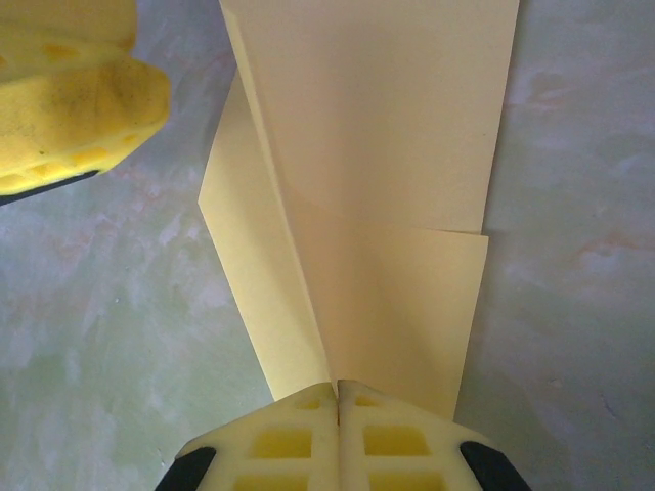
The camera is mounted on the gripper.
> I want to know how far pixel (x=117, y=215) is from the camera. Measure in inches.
The distance between the lens and pixel (x=117, y=215) is 7.1 inches.
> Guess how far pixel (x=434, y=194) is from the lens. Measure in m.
The range from the camera to pixel (x=434, y=194) is 0.099 metres.
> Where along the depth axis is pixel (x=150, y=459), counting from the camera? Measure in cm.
Pixel (x=150, y=459) has a depth from the camera of 13.5 centimetres.
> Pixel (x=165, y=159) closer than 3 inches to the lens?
no
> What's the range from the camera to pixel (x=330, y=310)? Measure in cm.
In this image, the depth of pixel (x=330, y=310) is roughly 10.9 centimetres.
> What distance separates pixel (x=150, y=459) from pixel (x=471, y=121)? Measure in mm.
The distance of pixel (x=150, y=459) from pixel (x=471, y=121) is about 147 millimetres.
